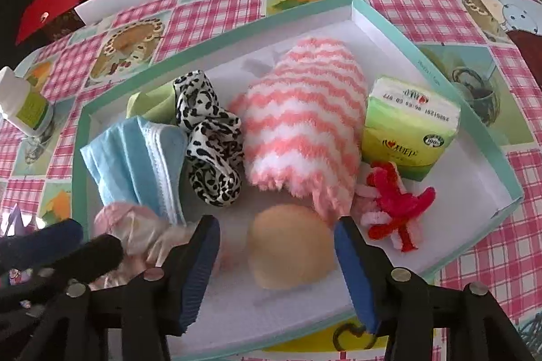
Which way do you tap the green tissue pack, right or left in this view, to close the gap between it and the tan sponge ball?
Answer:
Left.
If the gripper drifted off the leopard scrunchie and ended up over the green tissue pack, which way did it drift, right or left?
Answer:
Right.
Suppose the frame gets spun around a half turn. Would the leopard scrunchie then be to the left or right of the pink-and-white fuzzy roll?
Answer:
Right.
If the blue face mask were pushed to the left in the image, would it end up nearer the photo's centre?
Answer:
No.
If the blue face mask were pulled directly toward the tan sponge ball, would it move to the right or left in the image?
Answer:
Right.
